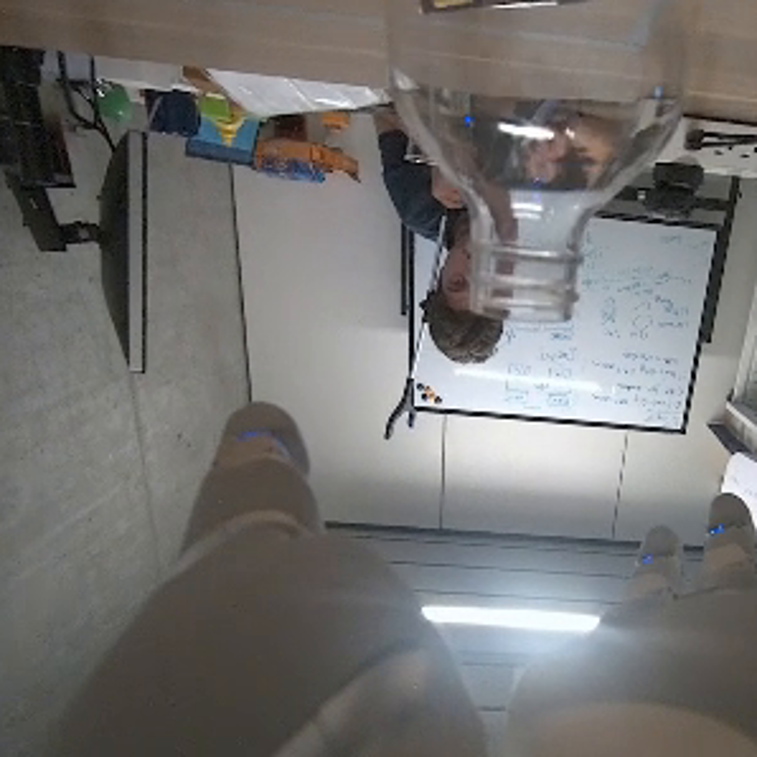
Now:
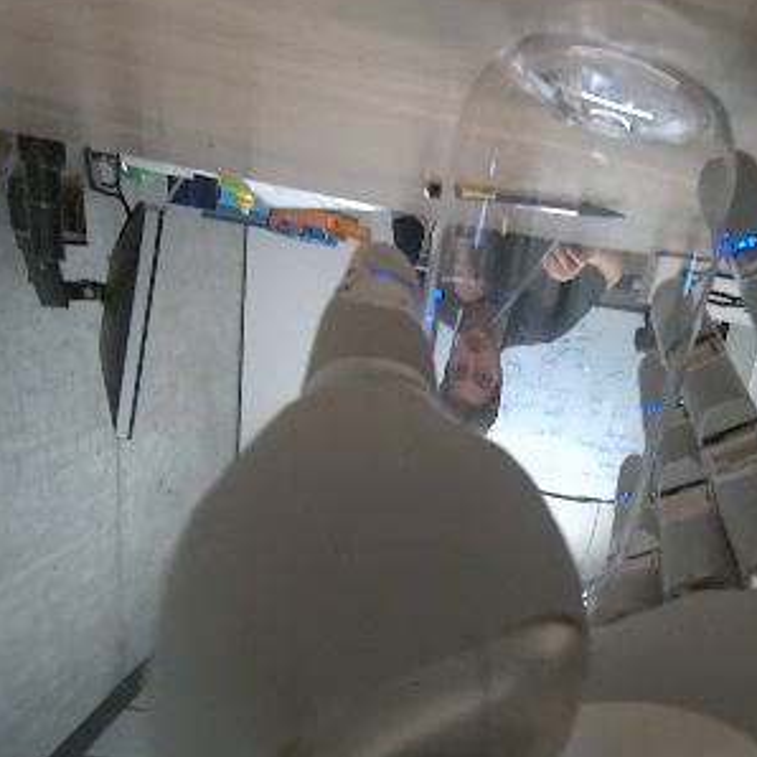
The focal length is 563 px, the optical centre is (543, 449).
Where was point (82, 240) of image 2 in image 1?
[70, 182]
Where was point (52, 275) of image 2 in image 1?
[45, 215]
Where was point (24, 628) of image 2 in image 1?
[70, 577]
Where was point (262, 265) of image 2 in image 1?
[252, 212]
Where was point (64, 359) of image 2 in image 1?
[70, 314]
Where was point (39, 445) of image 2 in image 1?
[58, 401]
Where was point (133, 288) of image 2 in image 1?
[126, 216]
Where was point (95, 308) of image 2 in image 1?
[92, 254]
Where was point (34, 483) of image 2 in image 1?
[59, 438]
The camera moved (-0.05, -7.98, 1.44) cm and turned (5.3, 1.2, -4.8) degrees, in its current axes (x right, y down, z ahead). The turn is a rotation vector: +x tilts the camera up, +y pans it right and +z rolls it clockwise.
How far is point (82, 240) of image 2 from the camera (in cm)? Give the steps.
Same point in image 1: (70, 182)
Lens distortion: small, but non-square pixels can throw off triangulation
Depth by eye ≈ 119.4 cm
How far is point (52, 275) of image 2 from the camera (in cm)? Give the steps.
Same point in image 1: (45, 215)
Lens distortion: small, but non-square pixels can throw off triangulation
Depth by eye ≈ 103.6 cm
